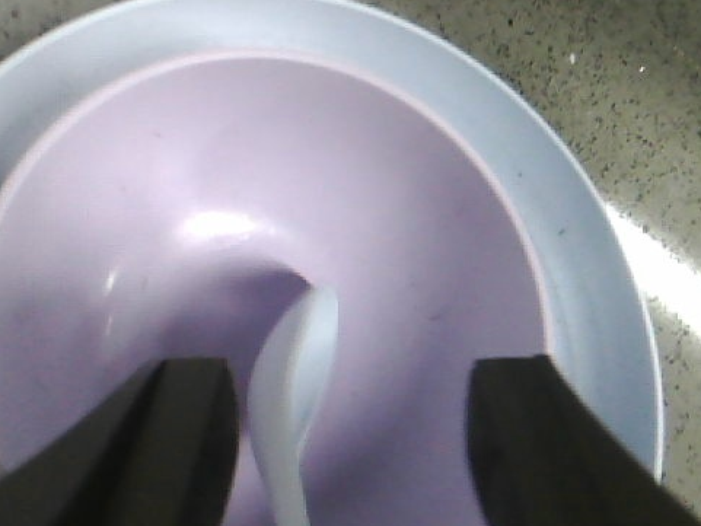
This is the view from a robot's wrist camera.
When you look at this photo, can you tell me which of the two, the point at [124, 121] or the point at [198, 226], is positioned farther away from the camera that took it? Return JSON.

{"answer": "point at [198, 226]"}

Report the depth value at the point at [311, 376]. In centimetres, please. Return JSON.

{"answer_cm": 18.4}

Tell me how far into the scene the point at [484, 433] sits, measured from the camera. In centimetres, please. Return JSON.

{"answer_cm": 9.4}

Which is the closer of the two, the point at [26, 443] or the point at [290, 195]? Return JSON.

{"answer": "point at [26, 443]"}

What is the distance between the camera and the point at [54, 88]? In centimetres, please. Return JSON.

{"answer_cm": 19.4}

How far apart are the point at [26, 443] and the point at [54, 88] in real space, point to point? In centimetres, please. Return JSON.

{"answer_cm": 9.5}

